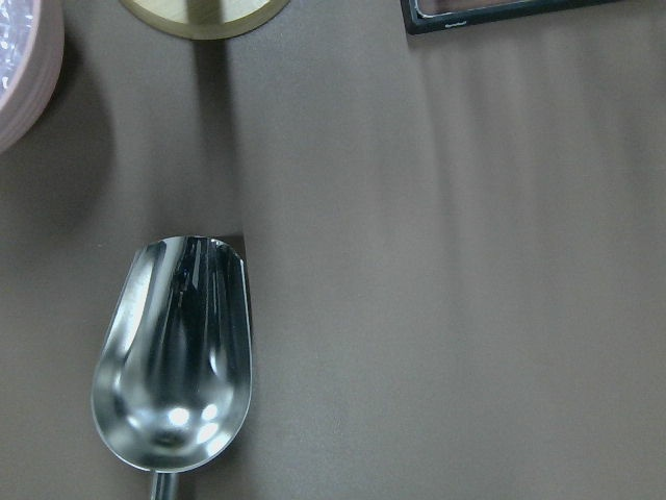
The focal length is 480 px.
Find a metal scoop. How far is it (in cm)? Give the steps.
Pixel: (175, 359)
Edge pixels: (96, 368), (252, 368)
Size in pixels = 252 - 96 = 156 px
Real size: about 9.6 cm
Depth = focal length * real size / size in pixels = 480 * 9.6 / 156 = 29.5 cm
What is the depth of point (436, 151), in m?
0.35
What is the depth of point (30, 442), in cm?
32.7
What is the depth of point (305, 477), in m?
0.34
